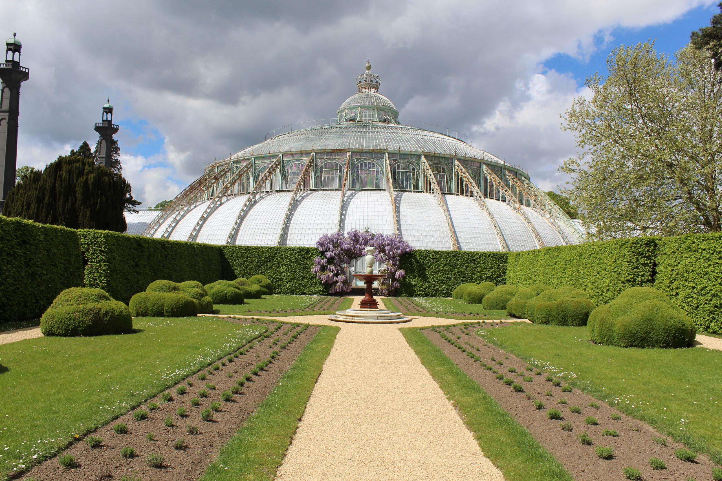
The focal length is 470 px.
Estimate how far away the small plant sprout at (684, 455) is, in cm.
518.8
